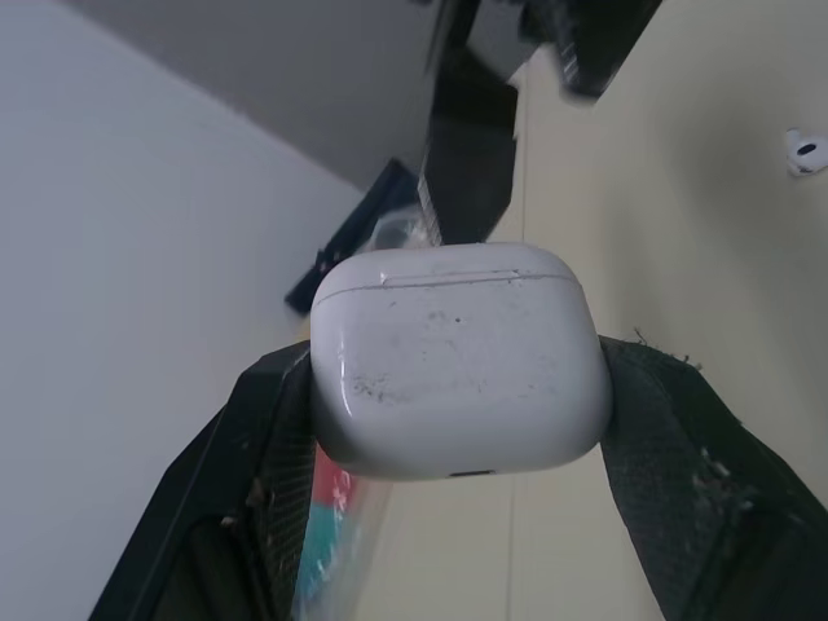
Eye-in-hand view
1. In this picture, how far from the camera is the white case? Tell me briefly.
It's about 8 cm away.
2. Measured side to side, is the white case larger than 3 cm?
yes
